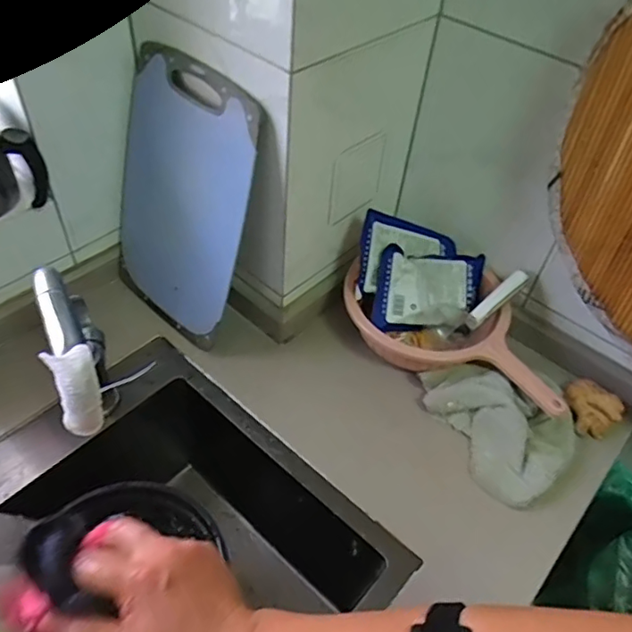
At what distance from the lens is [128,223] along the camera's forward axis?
30.97 inches

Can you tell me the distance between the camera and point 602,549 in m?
0.742

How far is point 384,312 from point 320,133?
0.242 m

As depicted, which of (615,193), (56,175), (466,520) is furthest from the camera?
(56,175)

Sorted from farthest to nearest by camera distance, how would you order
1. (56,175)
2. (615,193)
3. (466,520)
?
(56,175) > (466,520) > (615,193)

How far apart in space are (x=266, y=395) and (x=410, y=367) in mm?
192

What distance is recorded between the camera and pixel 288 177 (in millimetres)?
618

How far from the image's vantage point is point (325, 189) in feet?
2.271

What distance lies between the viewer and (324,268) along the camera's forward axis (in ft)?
2.576

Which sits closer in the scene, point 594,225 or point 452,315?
point 594,225

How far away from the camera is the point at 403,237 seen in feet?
2.511

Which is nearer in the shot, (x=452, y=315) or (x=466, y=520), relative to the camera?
(x=466, y=520)

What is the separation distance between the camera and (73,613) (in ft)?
1.138

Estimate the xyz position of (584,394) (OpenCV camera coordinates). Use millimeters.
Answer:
(350, 102, 733)

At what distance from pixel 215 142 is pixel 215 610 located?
0.467m

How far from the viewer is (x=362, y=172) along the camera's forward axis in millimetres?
739

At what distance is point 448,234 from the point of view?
0.821 metres

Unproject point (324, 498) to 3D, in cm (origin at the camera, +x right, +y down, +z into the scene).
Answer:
(1.0, 20.9, 64.3)

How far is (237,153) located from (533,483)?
0.504 meters

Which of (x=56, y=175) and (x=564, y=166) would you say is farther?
(x=56, y=175)

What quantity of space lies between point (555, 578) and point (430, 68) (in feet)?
2.283

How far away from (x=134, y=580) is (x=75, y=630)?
4.5cm

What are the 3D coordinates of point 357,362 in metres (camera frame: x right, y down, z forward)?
(0.057, 0.064, 0.769)
